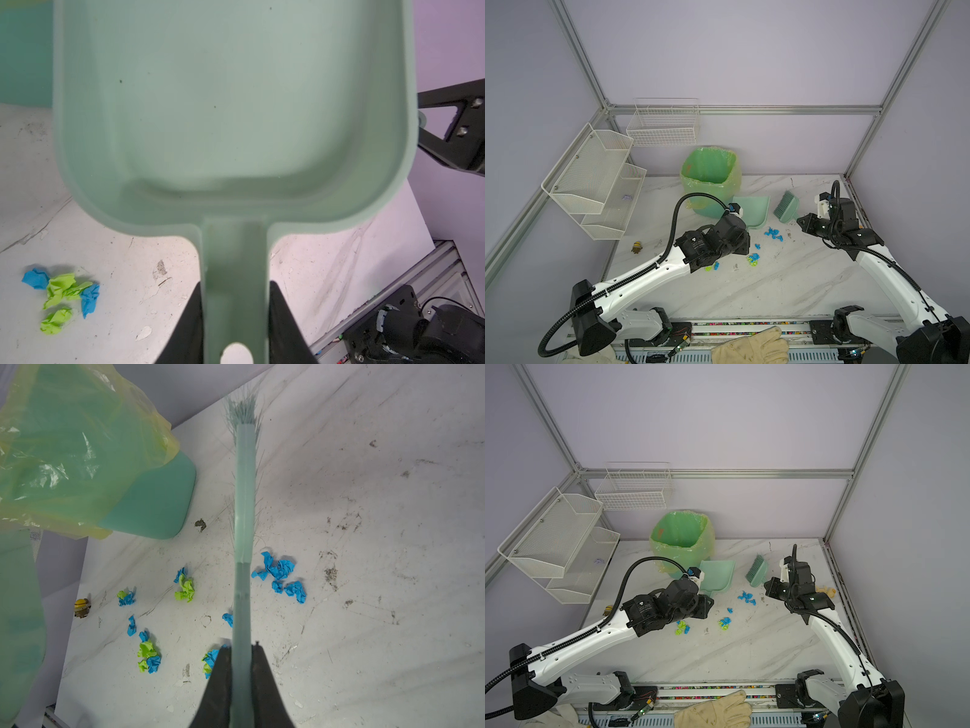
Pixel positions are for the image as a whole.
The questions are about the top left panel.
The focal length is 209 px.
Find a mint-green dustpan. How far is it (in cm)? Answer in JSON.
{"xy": [235, 105], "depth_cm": 10.3}
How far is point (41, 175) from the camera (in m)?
0.26
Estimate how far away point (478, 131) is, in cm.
15.9
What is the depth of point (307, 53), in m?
0.10
